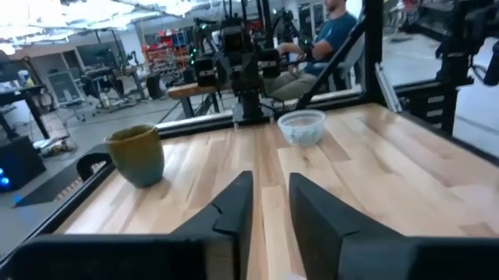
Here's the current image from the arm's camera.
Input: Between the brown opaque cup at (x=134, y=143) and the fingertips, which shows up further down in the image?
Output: The fingertips
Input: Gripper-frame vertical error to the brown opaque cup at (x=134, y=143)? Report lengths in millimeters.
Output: Down 110 millimeters
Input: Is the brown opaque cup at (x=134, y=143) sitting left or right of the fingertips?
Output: Left
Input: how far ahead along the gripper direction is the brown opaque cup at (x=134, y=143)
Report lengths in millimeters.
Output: Roughly 349 millimeters
